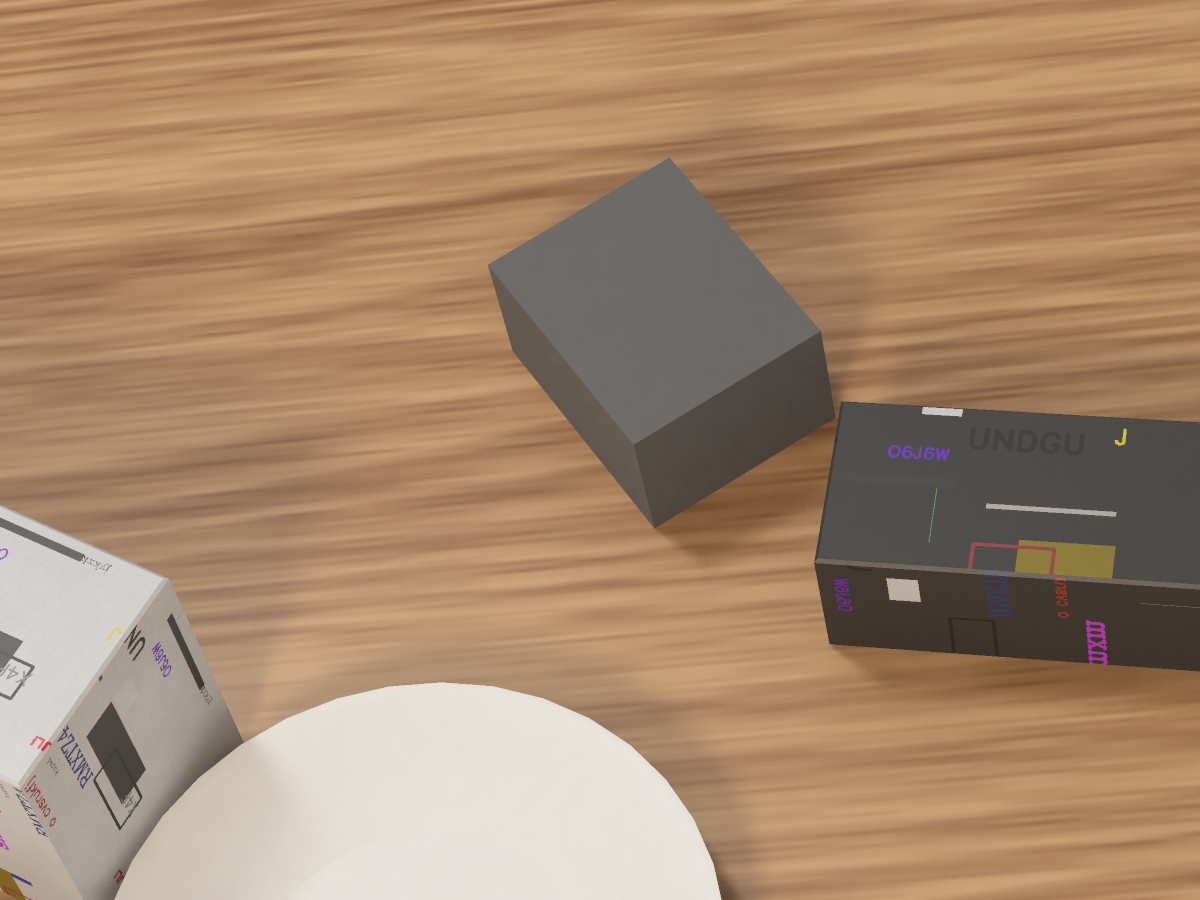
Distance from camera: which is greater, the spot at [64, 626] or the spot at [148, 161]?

the spot at [148, 161]

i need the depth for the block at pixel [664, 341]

87.7cm

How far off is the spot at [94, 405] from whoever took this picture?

93.7cm

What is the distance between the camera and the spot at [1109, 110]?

94.2cm

